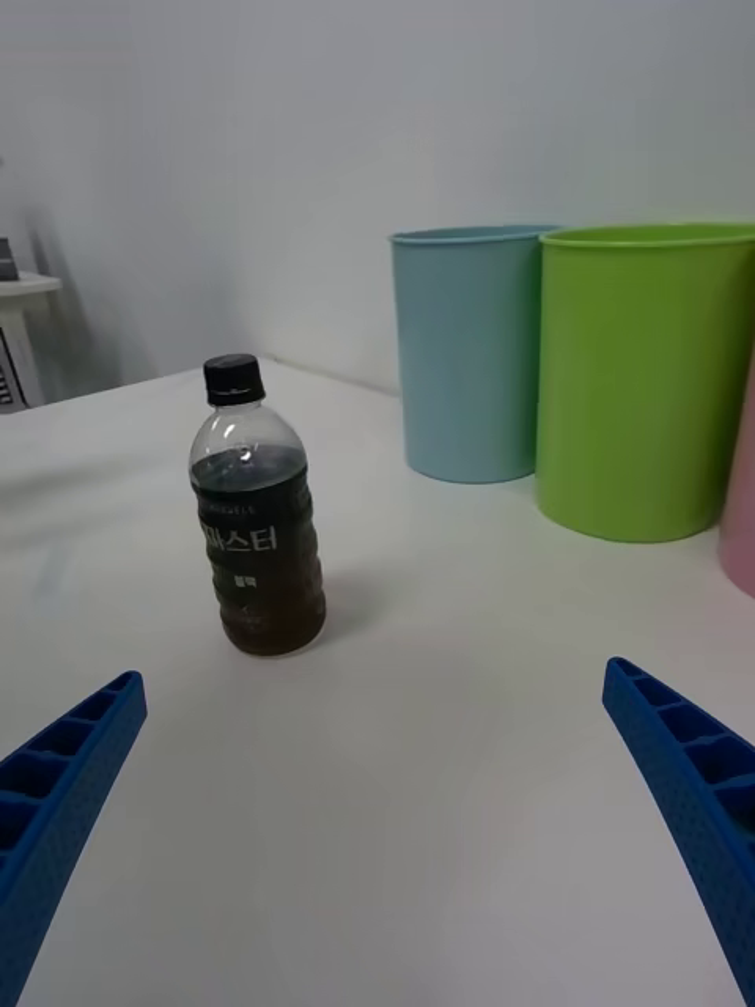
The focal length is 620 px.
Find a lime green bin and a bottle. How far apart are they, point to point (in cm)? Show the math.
Lime green bin: at (644, 365), depth: about 42.7 cm
Bottle: at (247, 477), depth: about 33.7 cm
Difference across the image: about 26.9 cm
Depth difference = 42.7 - 33.7 = 9.0 cm
Distance = sqrt(difference across the image^2 + depth difference^2) = sqrt(26.9^2 + 9.0^2) = 28.4 cm
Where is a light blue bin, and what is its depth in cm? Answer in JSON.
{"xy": [467, 320], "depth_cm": 53.2}
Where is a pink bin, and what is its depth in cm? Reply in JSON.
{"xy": [732, 557], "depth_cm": 43.3}
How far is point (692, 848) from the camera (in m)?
0.098
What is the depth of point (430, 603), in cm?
43.7
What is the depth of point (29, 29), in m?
1.407
